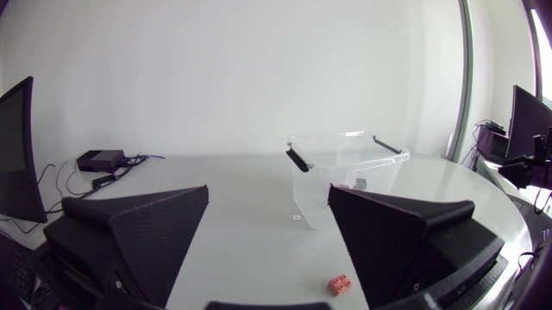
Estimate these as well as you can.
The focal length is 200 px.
Compute the depth difference, the spot at pixel (245, 201) minus the spot at pixel (312, 256). Give it in mm. Number only.
176
depth of the spot at pixel (240, 264)
Give it in mm. Number only.
319
Is the spot at pixel (160, 286) more remote from the camera than the spot at pixel (317, 64)? Answer yes or no.
No.
depth of the spot at pixel (102, 121)
Give it in mm. Number only.
669
Report the point-to-point distance between the spot at pixel (245, 201) and the spot at pixel (240, 264). Give it in mm. Number only.
208
Estimate depth: the spot at pixel (376, 165). Give it in mm. Number only.
357
how far apart the spot at pixel (312, 256) and the spot at pixel (376, 165)
Give it in mm. Number only.
226
